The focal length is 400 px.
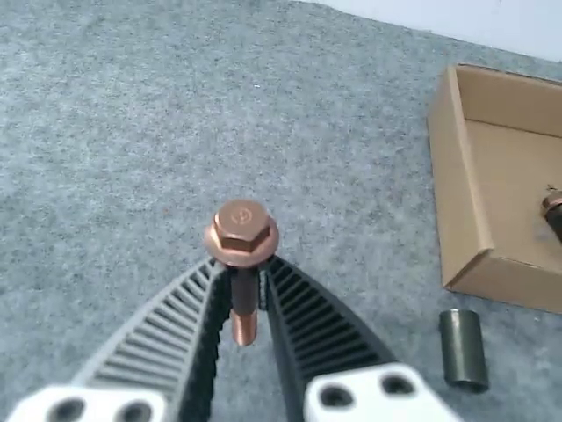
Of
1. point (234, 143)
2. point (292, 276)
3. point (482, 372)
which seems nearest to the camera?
point (292, 276)

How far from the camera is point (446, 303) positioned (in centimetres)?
22.3

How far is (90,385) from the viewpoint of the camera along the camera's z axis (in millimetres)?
76

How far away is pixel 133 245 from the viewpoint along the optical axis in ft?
0.710

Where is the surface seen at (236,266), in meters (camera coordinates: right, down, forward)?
(-0.011, 0.017, 0.115)

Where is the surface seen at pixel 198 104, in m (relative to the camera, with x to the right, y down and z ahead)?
(-0.058, -0.080, 0.303)

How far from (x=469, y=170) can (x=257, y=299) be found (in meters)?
0.156

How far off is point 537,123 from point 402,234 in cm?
16.9

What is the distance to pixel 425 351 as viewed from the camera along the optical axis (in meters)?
0.206

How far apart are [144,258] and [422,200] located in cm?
18.2

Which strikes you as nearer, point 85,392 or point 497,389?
point 85,392

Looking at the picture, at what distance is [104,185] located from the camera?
0.240 meters

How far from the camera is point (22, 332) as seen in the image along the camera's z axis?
18.5 centimetres

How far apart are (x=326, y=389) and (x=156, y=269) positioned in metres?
0.154

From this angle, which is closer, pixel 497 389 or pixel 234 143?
pixel 497 389

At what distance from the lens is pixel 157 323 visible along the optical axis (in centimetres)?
9.4

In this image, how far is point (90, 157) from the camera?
0.253 meters

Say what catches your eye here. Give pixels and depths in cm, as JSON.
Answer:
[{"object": "loose sleeve", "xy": [463, 348], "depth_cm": 19.0}, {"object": "copper bolt", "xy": [241, 232], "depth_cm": 11.0}]
